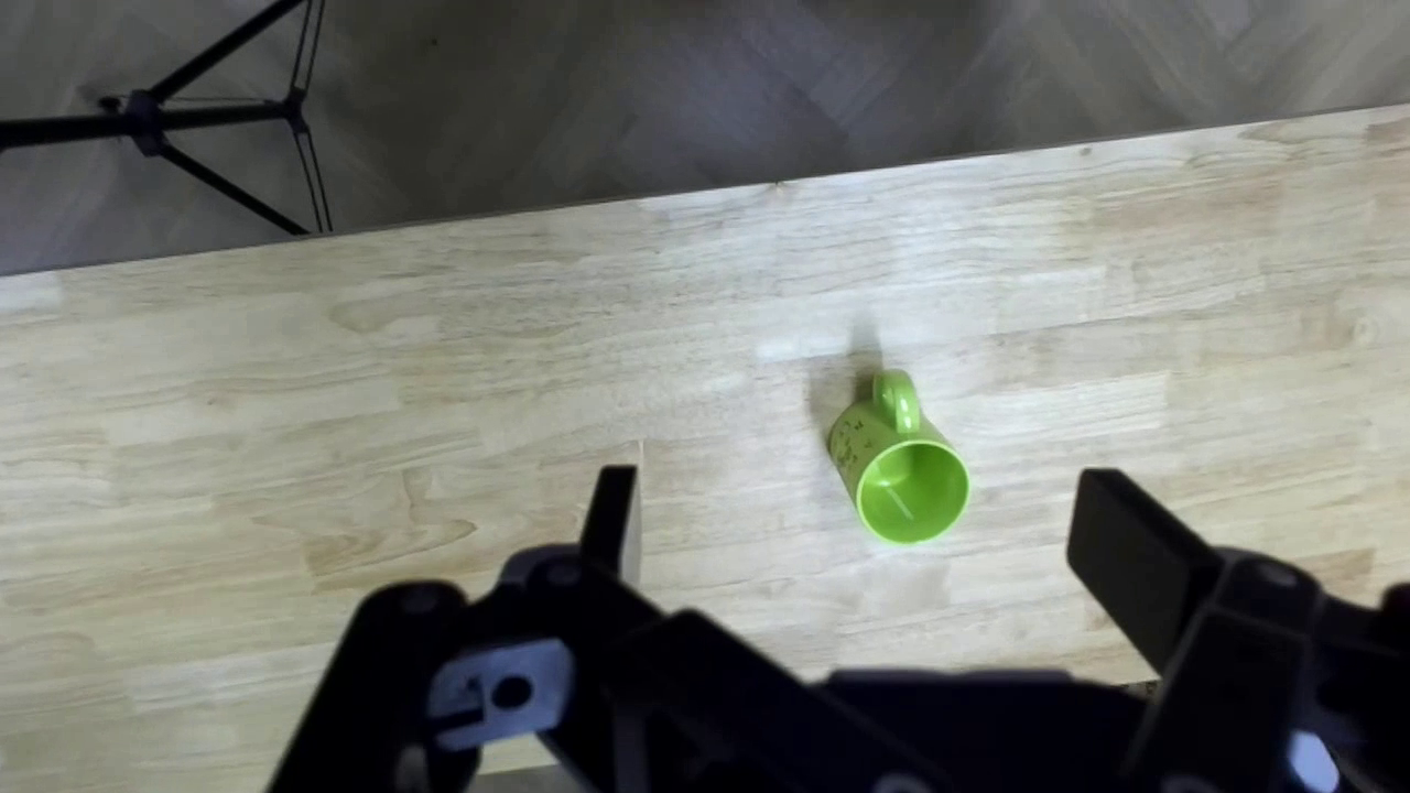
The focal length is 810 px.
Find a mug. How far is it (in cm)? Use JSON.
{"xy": [893, 499], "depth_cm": 64.1}
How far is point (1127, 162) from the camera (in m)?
0.60
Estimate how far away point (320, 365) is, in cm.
61.7
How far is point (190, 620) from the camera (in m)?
0.69
